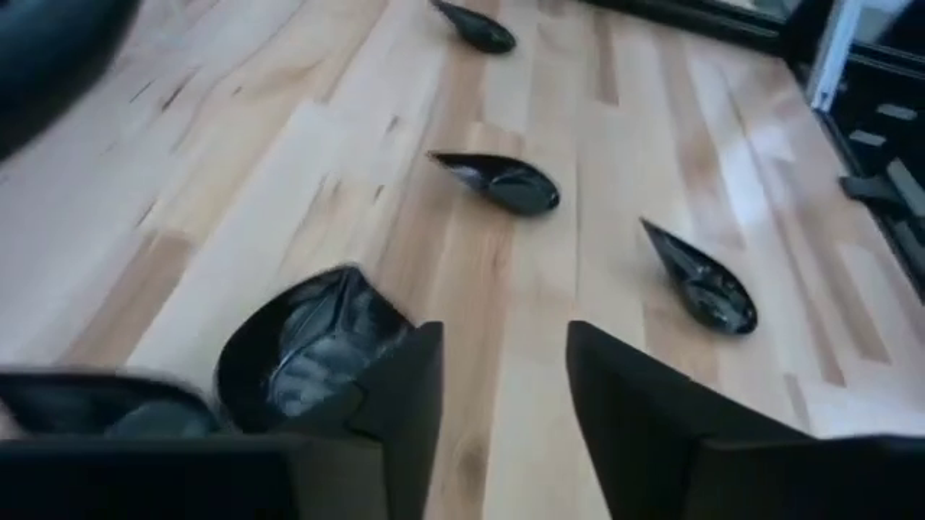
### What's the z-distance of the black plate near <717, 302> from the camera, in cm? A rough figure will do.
30

